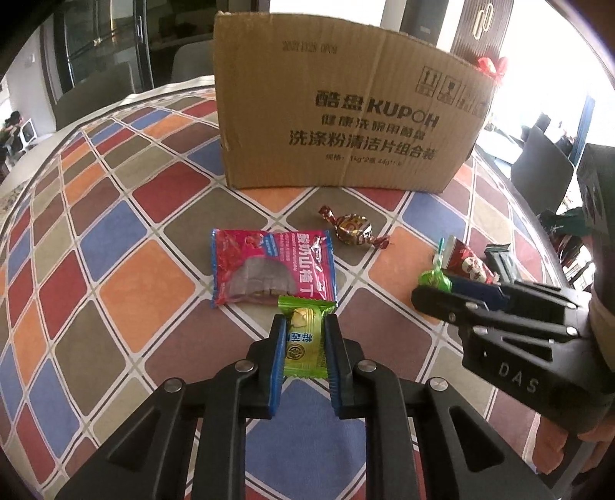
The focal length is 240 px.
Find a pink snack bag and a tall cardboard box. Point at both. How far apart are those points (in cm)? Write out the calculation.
Pink snack bag: pixel (269, 265), depth ~ 14.5 cm
Tall cardboard box: pixel (338, 115), depth ~ 14.3 cm
Offset across the image ~ 11.5 cm
Depth offset = 14.5 - 14.3 = 0.2 cm
Total distance = sqrt(offset across the image**2 + depth offset**2) = sqrt(11.5**2 + 0.2**2) = 11.5 cm
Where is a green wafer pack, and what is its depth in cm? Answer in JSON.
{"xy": [306, 338], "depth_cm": 11.0}
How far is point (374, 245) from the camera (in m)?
0.175
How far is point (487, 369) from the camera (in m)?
0.061
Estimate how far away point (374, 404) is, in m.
0.059
